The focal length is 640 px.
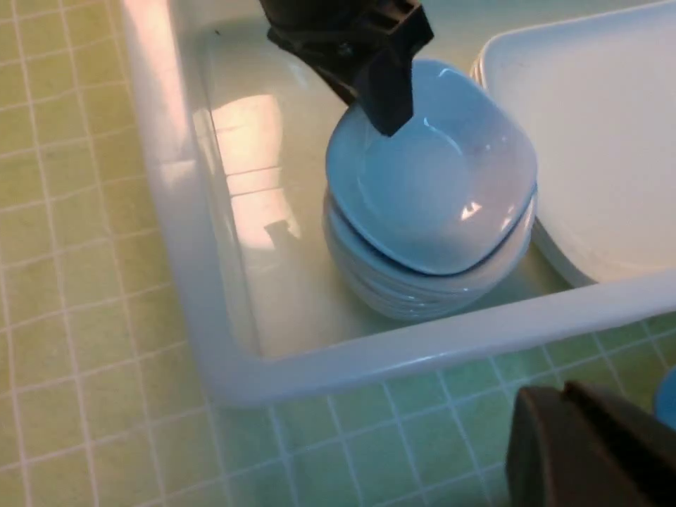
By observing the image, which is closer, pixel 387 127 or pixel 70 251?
pixel 387 127

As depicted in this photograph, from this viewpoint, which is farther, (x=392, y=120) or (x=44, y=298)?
(x=44, y=298)

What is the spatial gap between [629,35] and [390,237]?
301 mm

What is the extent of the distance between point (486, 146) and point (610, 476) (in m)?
0.346

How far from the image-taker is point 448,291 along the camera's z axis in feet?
1.225

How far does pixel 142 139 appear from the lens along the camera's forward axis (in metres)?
0.346

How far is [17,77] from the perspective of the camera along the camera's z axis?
529 mm

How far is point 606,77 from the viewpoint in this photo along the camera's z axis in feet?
1.668

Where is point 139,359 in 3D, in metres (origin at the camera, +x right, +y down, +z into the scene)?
(-0.135, 0.073, 0.434)

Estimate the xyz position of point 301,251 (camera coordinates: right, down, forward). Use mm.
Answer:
(-27, -2, 478)

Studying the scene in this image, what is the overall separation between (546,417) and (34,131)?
1.664ft

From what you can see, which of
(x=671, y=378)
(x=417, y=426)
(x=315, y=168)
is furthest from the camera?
(x=315, y=168)

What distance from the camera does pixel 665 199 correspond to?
460 millimetres

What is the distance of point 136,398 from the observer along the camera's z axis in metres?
0.423

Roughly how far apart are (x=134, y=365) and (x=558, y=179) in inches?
12.84

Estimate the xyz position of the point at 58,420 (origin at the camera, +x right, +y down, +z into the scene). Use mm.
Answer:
(-182, 109, 415)

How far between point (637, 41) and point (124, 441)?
1.611 feet

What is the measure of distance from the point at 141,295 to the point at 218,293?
0.165 metres

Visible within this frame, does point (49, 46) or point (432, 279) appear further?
point (49, 46)

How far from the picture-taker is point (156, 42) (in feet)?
1.232

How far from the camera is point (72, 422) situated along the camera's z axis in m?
0.415

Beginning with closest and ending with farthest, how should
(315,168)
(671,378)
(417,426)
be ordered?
(671,378), (417,426), (315,168)

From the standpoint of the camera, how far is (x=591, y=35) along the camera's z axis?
0.524 metres
